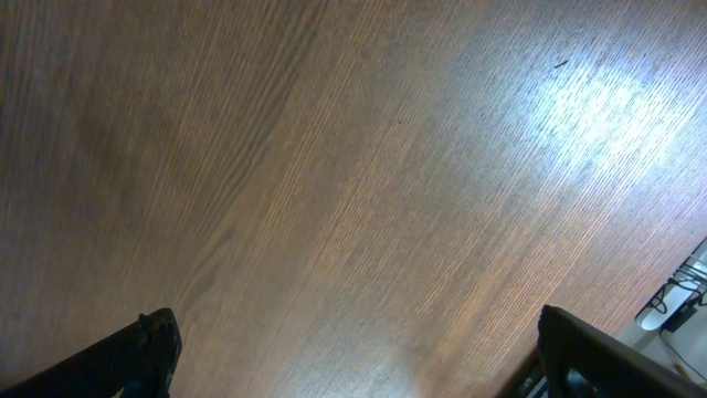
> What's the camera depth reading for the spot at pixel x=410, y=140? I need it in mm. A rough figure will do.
277 mm
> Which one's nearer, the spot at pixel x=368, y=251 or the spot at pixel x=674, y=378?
The spot at pixel x=674, y=378
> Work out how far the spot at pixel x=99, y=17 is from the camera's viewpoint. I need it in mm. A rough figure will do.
245 mm
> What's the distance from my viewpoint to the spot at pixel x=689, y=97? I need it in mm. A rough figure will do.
269 mm
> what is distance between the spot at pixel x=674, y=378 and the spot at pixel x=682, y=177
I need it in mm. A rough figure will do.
318 mm
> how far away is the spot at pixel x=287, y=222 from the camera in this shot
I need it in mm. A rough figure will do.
299 mm
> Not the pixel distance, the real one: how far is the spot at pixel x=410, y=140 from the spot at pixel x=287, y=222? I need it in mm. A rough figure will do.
120 mm
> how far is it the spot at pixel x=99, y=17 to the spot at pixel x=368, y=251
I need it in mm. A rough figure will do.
262 mm
